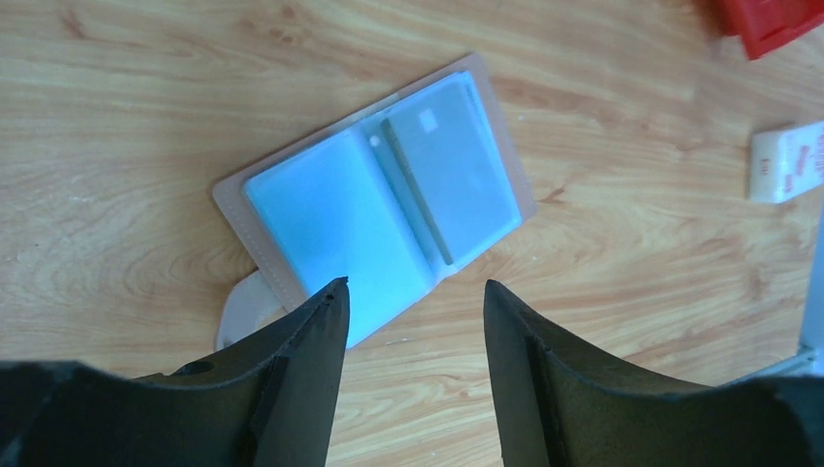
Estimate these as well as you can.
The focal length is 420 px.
Operator: If the greyish card near <457, 170> slid into the pink-white packet near <787, 161>, which way would the pink-white packet near <787, 161> get knocked from the camera's view, right or left? Return JSON.
Robot: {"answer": "right"}
Operator: If a robot misplaced the greyish card near <457, 170> onto the pink-white packet near <787, 161>'s location, which direction in the image fixes it, right or left? Return JSON.
Robot: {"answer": "left"}
Operator: If a photographer sorted just the pink-white packet near <787, 161> and the greyish card near <457, 170> into near and far layers, would the pink-white packet near <787, 161> go in the foreground or the background? Return JSON.
Robot: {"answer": "the background"}
